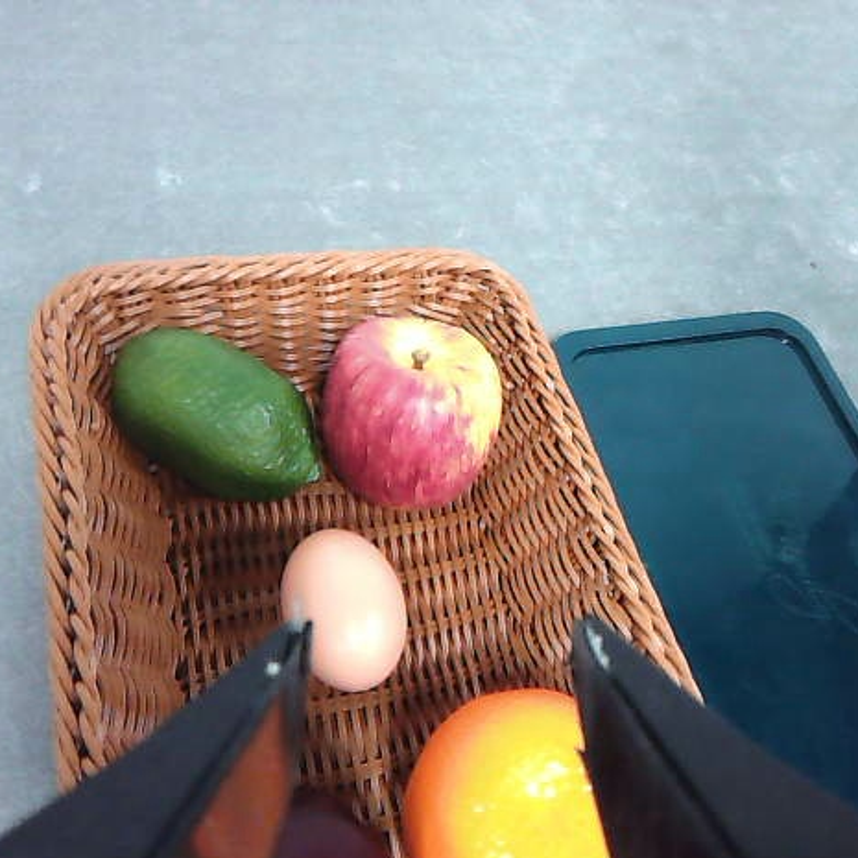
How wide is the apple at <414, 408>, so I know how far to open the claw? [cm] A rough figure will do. 7 centimetres
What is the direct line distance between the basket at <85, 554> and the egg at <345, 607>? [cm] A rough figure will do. 8 centimetres
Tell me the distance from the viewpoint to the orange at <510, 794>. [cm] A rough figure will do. 25 centimetres
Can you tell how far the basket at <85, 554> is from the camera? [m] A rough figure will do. 0.26 metres
